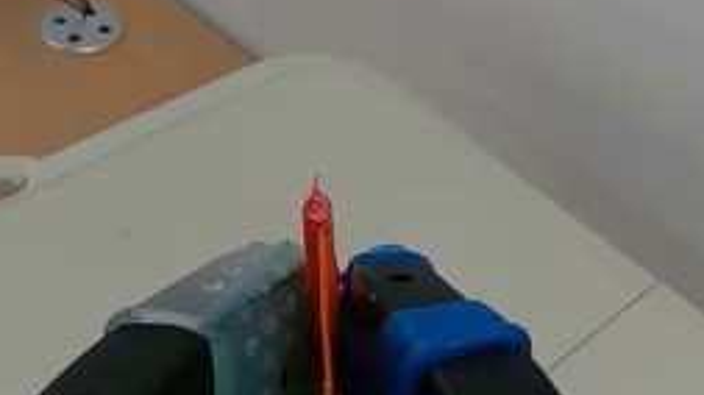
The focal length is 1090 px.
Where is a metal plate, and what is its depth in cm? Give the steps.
Pixel: (76, 31)
Opposite edges: (43, 27), (123, 27)
Apparent size = 123 - 43 = 80 px
Real size: about 7.2 cm
Depth = focal length * real size / apparent size = 1090 * 7.2 / 80 = 98.1 cm
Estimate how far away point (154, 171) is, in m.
0.594
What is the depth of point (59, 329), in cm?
51.4
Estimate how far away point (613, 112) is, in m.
0.751
